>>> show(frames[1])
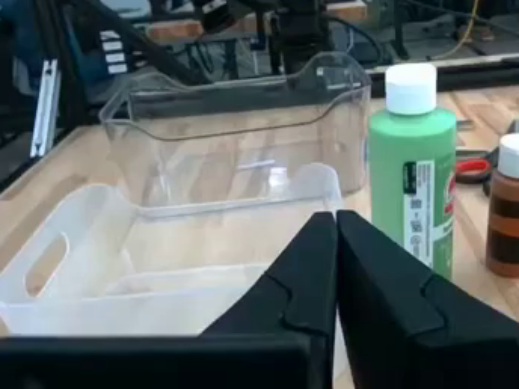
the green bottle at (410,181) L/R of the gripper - right
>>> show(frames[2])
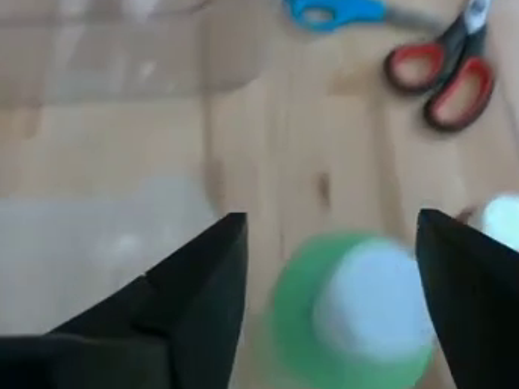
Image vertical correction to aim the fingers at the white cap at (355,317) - down
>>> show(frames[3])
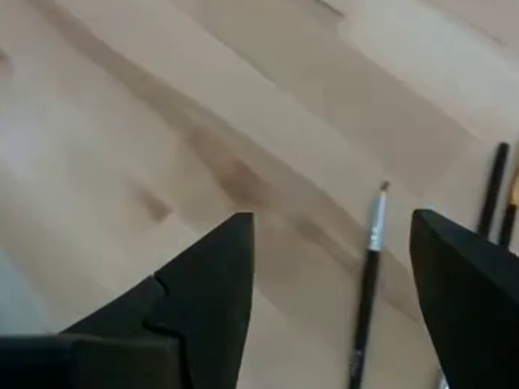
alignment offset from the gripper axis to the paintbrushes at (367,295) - 0.9 inches right and 3.5 inches down
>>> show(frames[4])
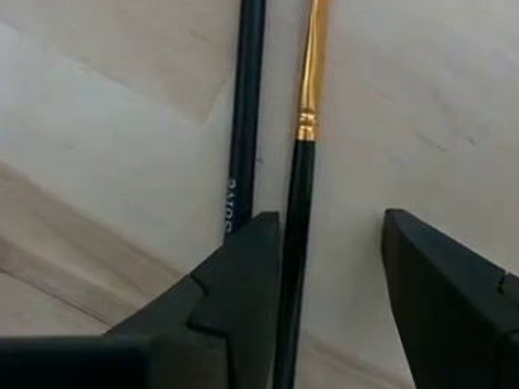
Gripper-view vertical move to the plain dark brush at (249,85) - up
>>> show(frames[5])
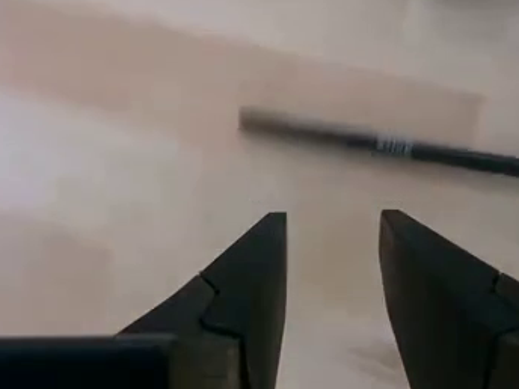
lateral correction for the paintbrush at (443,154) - right
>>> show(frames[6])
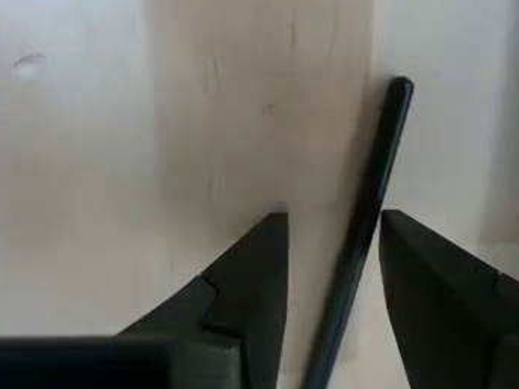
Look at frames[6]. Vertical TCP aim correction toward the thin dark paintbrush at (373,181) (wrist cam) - up
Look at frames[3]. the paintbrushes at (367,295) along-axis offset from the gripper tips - 4.1 inches
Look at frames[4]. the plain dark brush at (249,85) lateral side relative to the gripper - left
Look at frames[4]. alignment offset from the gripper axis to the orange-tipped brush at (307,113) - 0.3 inches left and 1.1 inches up
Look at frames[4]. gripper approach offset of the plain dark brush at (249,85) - 0.3 inches
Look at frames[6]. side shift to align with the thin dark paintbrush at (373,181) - 0.2 inches right
